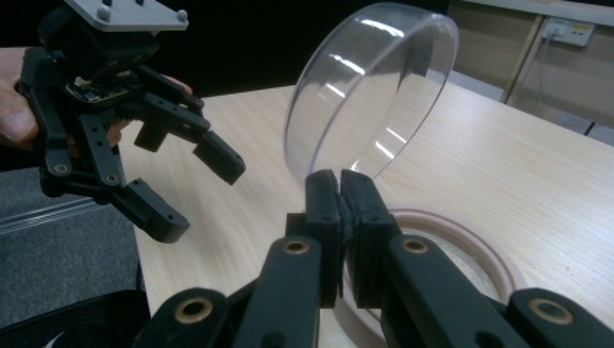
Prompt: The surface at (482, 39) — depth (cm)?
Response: 173.5

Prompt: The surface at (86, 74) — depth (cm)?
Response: 17.8

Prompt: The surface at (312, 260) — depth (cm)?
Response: 6.4

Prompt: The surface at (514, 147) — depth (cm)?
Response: 42.5

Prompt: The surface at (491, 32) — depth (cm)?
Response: 168.8

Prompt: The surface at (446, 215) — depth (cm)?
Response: 15.5

